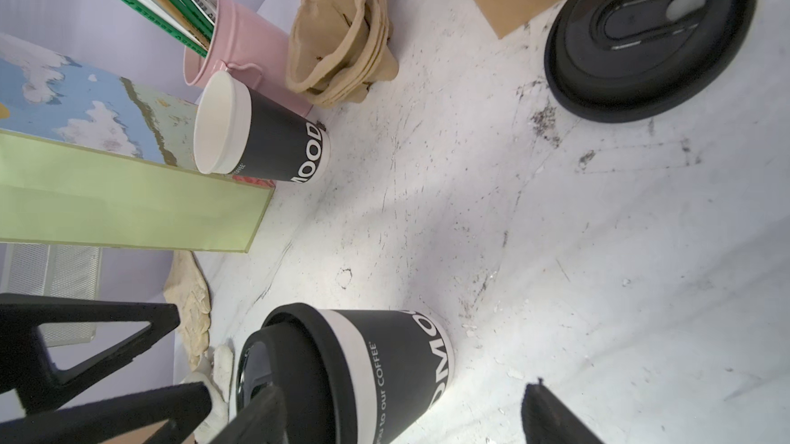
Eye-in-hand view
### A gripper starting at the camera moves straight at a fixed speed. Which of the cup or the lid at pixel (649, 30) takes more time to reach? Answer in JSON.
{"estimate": "the cup"}

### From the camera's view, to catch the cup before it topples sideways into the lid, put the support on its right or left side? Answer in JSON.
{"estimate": "right"}

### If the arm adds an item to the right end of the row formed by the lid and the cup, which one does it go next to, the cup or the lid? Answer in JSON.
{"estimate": "the lid"}

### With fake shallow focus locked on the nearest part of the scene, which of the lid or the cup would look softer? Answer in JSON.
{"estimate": "the cup"}

